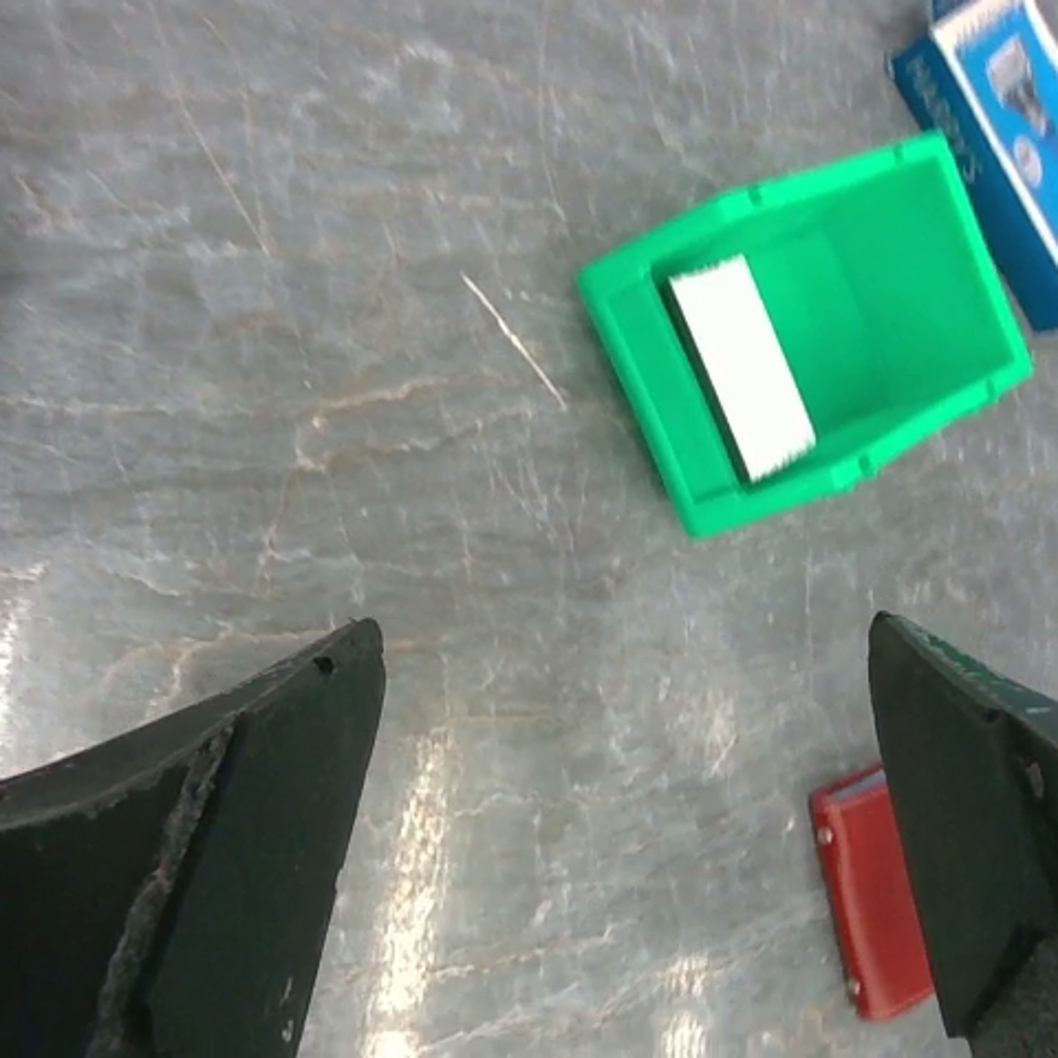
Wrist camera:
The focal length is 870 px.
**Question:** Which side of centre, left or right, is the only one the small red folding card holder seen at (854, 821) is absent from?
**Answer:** Left

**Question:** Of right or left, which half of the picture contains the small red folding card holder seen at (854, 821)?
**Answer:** Right

